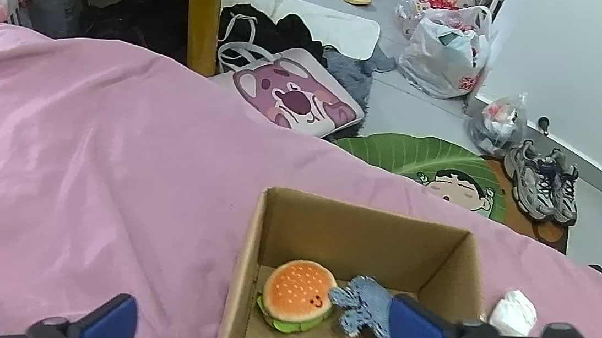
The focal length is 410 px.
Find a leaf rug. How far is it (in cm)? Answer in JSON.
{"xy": [439, 169], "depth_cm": 107.0}
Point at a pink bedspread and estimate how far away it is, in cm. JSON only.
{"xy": [48, 191], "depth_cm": 34.4}
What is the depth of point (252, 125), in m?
0.425
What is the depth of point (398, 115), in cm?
118.5
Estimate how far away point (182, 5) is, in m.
1.065
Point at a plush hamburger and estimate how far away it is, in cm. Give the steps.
Location: (298, 296)
Edges: (263, 315), (333, 276)
Size in pixels = sqrt((333 - 263)^2 + (315 - 276)^2) = 80 px
Actual size: about 6.0 cm
Depth = focal length * actual size / size in pixels = 410 * 6.0 / 80 = 30.8 cm
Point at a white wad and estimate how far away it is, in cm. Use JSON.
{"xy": [511, 311], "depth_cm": 30.6}
